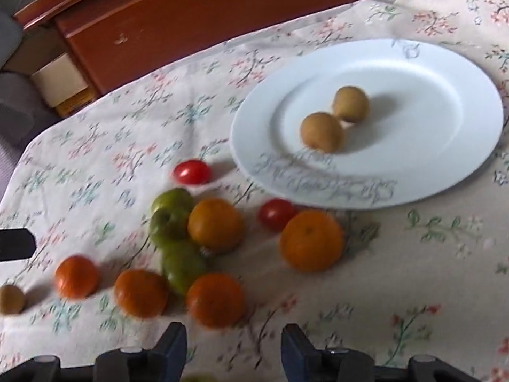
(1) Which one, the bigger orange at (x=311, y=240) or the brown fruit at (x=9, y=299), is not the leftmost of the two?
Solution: the bigger orange
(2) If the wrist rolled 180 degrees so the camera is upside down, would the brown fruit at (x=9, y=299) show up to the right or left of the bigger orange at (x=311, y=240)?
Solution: right
